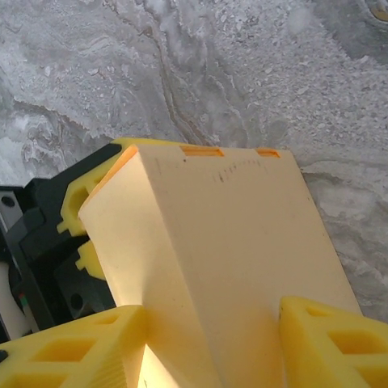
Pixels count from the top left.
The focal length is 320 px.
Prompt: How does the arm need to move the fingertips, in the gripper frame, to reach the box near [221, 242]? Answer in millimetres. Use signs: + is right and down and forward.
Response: (3, -20, 9)

